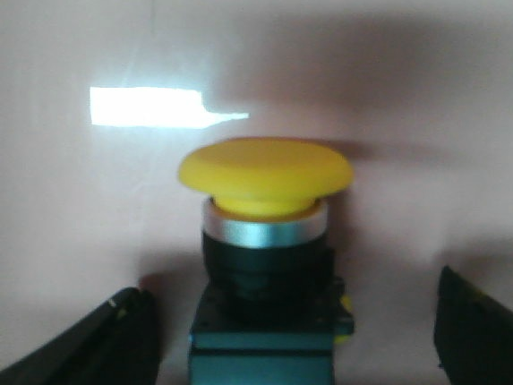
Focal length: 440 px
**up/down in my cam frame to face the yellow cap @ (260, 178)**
Should be up.

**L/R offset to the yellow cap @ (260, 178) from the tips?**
Just about 0.7 centimetres to the left.

